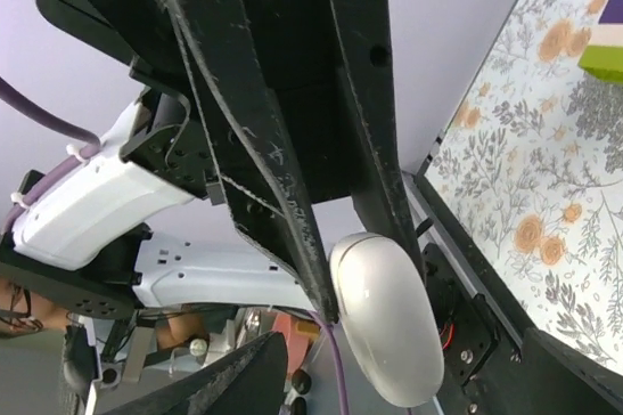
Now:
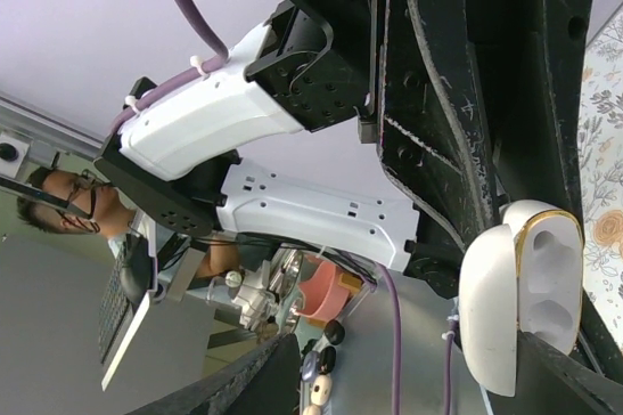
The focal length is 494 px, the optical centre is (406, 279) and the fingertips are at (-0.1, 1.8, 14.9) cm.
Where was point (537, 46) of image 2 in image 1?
[342, 80]
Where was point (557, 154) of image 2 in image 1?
[380, 181]
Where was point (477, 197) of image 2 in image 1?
[299, 241]
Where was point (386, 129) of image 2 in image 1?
[226, 187]
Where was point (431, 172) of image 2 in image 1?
[278, 222]
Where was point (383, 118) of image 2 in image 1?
[220, 177]
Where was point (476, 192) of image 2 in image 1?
[297, 235]
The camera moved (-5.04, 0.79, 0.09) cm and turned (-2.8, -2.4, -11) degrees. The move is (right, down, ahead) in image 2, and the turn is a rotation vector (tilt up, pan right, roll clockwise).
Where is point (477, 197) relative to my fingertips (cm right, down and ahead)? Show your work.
In image 1: (299, 241)
Lens distortion: small
Corrected for the turn = (299, 241) rotated by (2.8, 2.4, 11) degrees = (331, 199)
Shift in x = 331 - 477 = -146 px
Pixels from centre = 331 - 406 = -75 px
Depth = (focal length * move right - pixels from centre * move ahead) / shift = (494 * (-5.04) - (-75) * 0.09) / (-146) = (-2489.76 - (-6.75)) / (-146) = -2483.01 / (-146) = 17.0 cm
Right of the camera = (x - centre x) * depth / focal length = (477 - 406) * 17.0 / 494 = 2.4 cm
Down from the camera = (y - centre y) * depth / focal length = (197 - 279) * 17.0 / 494 = -2.8 cm
From the fingertips = (right, down, depth) - fingertips = (2.4, -2.8, 17.0) - (-0.1, 1.8, 14.9) = (2.5, -4.6, 2.1) cm
Between the fingers? no
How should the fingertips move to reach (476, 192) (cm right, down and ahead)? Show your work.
In image 1: (297, 235)
Lens distortion: small
Corrected for the turn = (297, 235) rotated by (2.8, 2.4, 11) degrees = (330, 193)
Shift in x = 330 - 476 = -146 px
Pixels from centre = 330 - 406 = -76 px
Depth = (focal length * move right - pixels from centre * move ahead) / shift = (494 * (-5.04) - (-76) * 0.09) / (-146) = (-2489.76 - (-6.84)) / (-146) = -2482.92 / (-146) = 17.0 cm
Right of the camera = (x - centre x) * depth / focal length = (476 - 406) * 17.0 / 494 = 2.4 cm
Down from the camera = (y - centre y) * depth / focal length = (192 - 279) * 17.0 / 494 = -3.0 cm
From the fingertips = (right, down, depth) - fingertips = (2.4, -3.0, 17.0) - (-0.1, 1.8, 14.9) = (2.5, -4.8, 2.1) cm
Between the fingers? no
